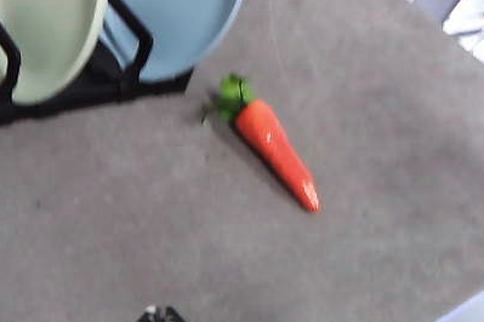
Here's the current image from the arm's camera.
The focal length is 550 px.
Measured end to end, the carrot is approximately 153 millimeters.
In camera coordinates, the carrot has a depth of 590 millimeters.
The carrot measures 37 millimeters across.
